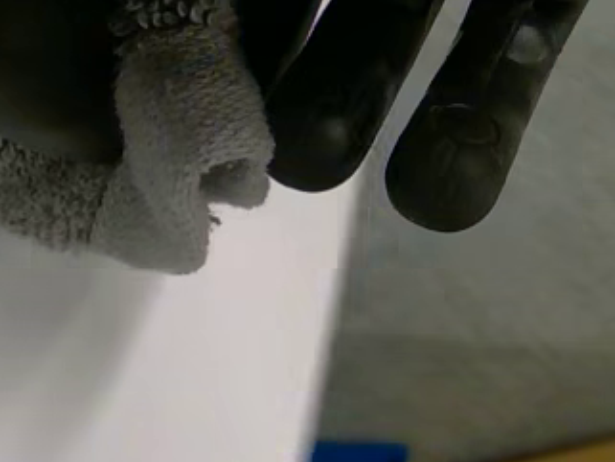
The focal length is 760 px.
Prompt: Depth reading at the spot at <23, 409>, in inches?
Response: ~8.0in.

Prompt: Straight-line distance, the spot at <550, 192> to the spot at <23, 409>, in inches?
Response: ~24.1in.

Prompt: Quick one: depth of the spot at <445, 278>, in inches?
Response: ~32.8in.

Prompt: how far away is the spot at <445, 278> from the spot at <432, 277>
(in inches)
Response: ~0.6in.

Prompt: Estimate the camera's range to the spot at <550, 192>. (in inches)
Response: ~28.8in.

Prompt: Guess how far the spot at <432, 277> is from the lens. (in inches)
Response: ~32.9in.

